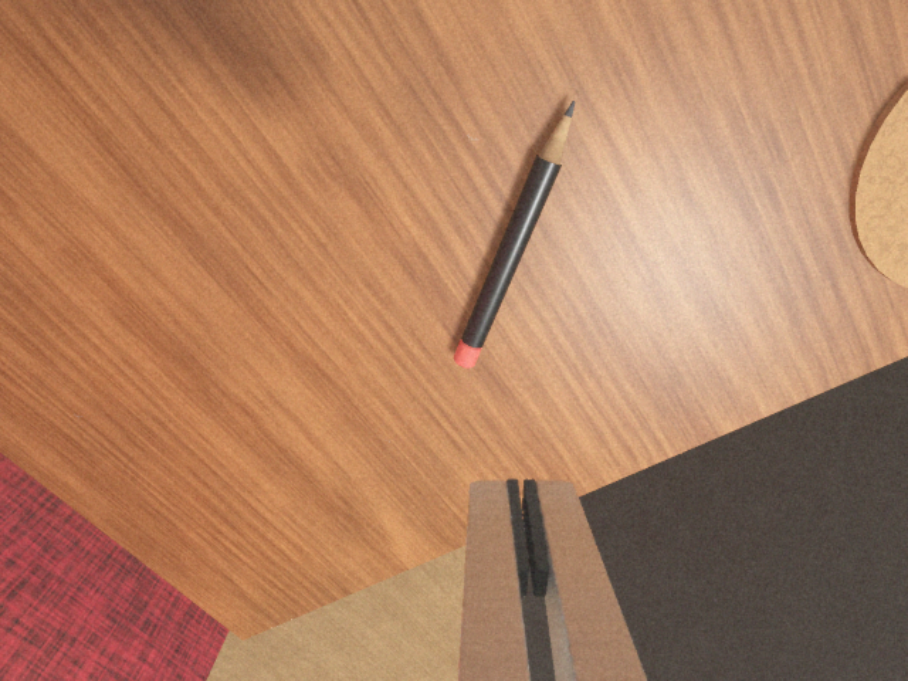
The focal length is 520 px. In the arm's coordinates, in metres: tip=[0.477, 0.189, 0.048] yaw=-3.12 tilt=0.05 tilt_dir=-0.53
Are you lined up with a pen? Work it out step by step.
Pen: at (514, 243)
Where the gripper would land: (501, 252)
Gap right in the image: about 0.004 m
Gap up in the image: about 0.005 m
Image right, in the arm's axes = (cos(yaw), sin(yaw)) = (cos(-3.12), sin(-3.12)) = (-1.000, -0.022)
Image up, in the arm's axes = (-sin(yaw), cos(yaw)) = (0.022, -1.000)
Move = gap right * image right + gap up * image up = 0.004 * (-1.000, -0.022) + 0.005 * (0.022, -1.000) = (-0.004, -0.005) m
Goal = tip + move = (0.477, 0.189) + (-0.004, -0.005) = (0.473, 0.184) m
Length of the move = sqrt((-0.004)^2 + (-0.005)^2) = 0.006 m
Lined up (within 0.02 m)? 0.006 < 0.02, so yes
